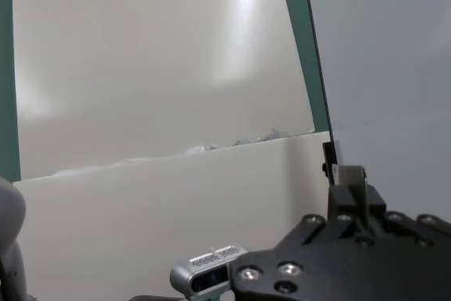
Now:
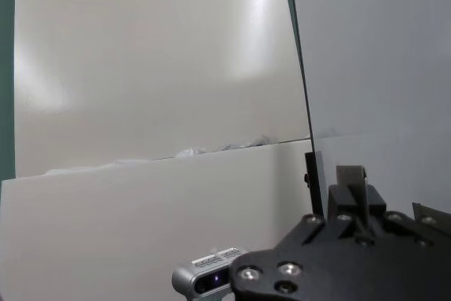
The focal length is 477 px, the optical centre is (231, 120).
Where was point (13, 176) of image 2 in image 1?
[19, 178]
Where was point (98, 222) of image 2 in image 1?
[113, 221]
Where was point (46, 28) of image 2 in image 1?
[46, 32]
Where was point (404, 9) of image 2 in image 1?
out of view
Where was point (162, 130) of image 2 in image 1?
[168, 130]
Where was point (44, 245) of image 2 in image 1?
[59, 247]
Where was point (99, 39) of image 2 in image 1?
[100, 42]
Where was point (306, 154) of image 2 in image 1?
[324, 144]
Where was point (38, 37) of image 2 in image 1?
[37, 41]
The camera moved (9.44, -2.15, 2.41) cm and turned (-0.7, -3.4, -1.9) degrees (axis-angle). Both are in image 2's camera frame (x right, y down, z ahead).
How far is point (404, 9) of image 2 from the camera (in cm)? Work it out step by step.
Match in image 1: out of view, so can't triangulate
Depth by eye ≈ 39.6 cm
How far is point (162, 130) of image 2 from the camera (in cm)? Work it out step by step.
Match in image 1: (168, 130)
Lens distortion: small
Corrected for the turn = (168, 130) rotated by (0.7, 3.4, 1.9) degrees = (196, 123)
Parallax in x = 196 - 162 = 34 px
Pixels from centre = 196 - 231 = -35 px
Depth = (focal length × move right - pixels from centre × move ahead) / parallax = (477 × 9.44 - (-35) × 2.41) / 34 = (4502.88 - (-84.35)) / 34 = 4587.23 / 34 = 134.9 cm
